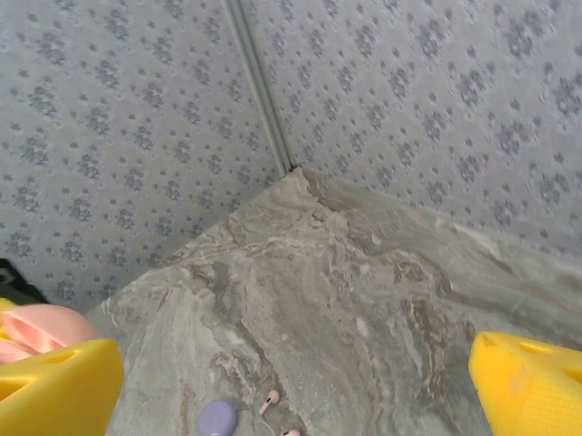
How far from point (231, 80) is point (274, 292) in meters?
0.489

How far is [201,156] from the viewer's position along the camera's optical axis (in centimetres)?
81.1

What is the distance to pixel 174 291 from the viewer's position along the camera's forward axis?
67.0 cm

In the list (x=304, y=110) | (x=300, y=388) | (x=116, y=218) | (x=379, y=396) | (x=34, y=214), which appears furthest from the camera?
(x=304, y=110)

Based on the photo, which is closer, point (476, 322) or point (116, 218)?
point (476, 322)

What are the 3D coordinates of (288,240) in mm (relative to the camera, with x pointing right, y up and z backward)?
(-7, -43, -696)

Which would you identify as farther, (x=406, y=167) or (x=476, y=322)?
(x=406, y=167)

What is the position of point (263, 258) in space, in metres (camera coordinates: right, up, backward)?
(-0.055, -0.076, -0.675)

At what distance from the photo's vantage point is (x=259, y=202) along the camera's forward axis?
0.834m

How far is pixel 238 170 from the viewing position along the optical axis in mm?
886

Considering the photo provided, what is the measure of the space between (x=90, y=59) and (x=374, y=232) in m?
0.590

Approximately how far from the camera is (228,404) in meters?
0.447

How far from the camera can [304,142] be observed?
2.837ft

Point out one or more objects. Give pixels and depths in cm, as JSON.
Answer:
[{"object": "lilac disc", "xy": [217, 420], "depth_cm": 43.4}]

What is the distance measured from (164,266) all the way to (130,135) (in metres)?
0.273

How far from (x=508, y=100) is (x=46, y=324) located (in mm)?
525

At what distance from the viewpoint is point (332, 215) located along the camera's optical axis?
2.359 feet

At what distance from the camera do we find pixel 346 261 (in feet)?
2.001
